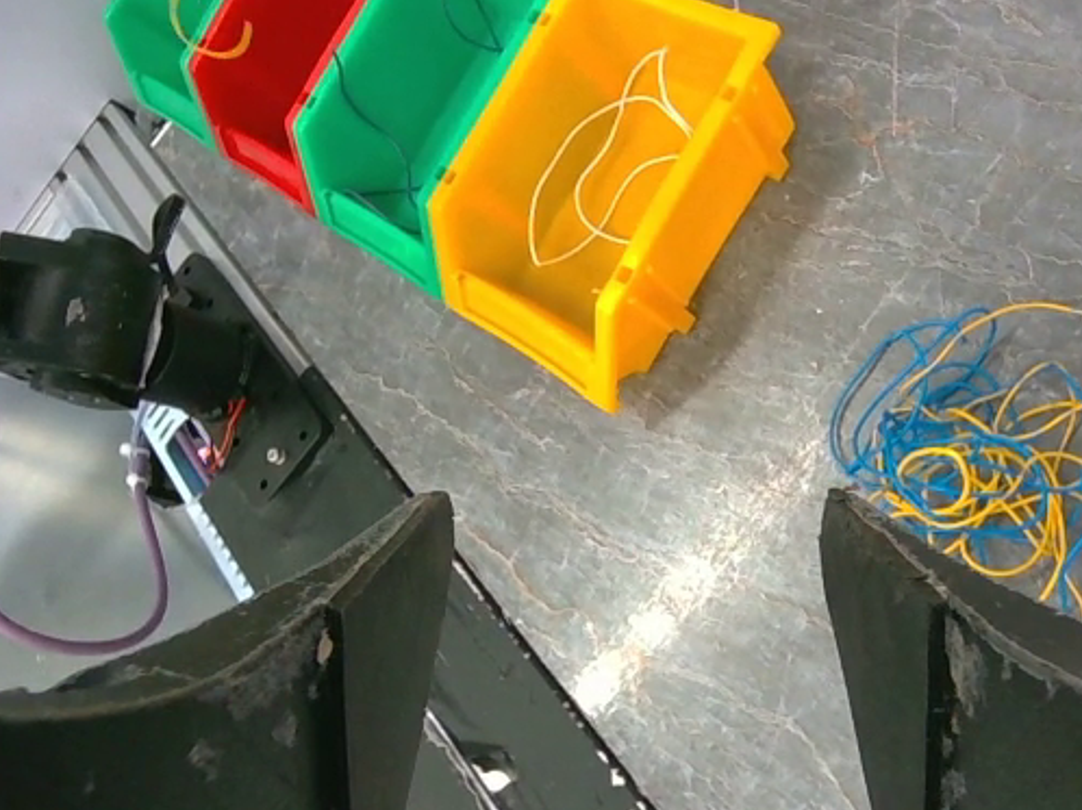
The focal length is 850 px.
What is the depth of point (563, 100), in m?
0.43
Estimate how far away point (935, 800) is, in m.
0.09
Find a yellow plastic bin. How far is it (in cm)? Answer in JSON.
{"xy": [733, 135], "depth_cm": 36.9}
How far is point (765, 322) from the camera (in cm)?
41.1
